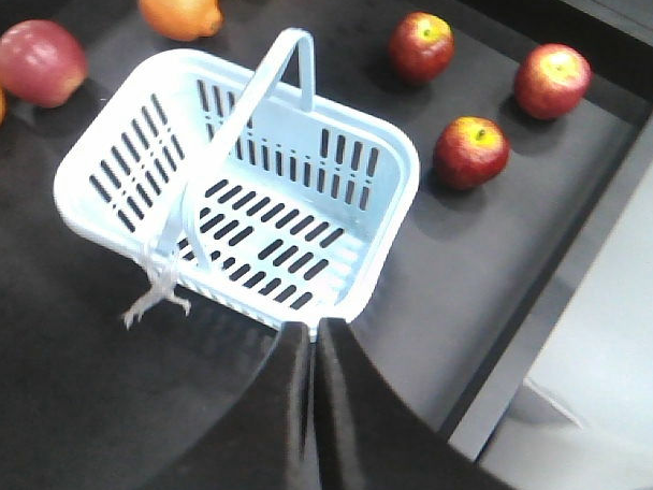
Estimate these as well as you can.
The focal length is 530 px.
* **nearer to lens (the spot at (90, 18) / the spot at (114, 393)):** spot at (114, 393)
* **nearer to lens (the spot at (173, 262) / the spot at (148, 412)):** spot at (173, 262)
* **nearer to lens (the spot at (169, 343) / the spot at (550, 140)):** spot at (169, 343)
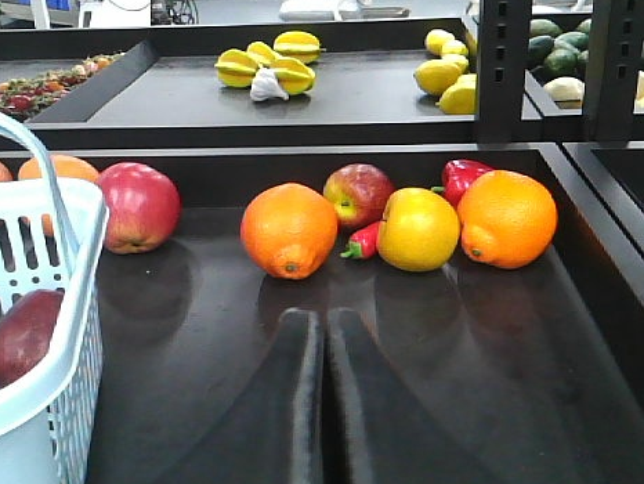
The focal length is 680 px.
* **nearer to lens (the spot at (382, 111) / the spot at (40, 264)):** spot at (40, 264)
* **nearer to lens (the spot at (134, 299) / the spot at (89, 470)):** spot at (89, 470)
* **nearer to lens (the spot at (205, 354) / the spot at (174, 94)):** spot at (205, 354)
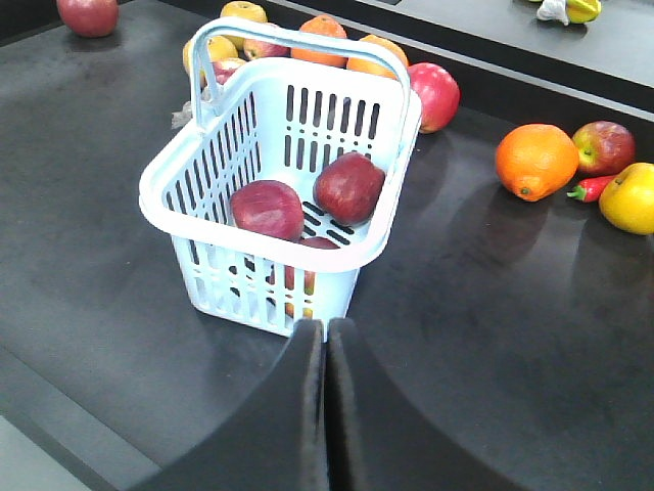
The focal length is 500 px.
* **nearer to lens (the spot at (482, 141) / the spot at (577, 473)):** spot at (577, 473)
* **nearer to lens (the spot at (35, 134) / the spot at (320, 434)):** spot at (320, 434)
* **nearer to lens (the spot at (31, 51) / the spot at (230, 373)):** spot at (230, 373)
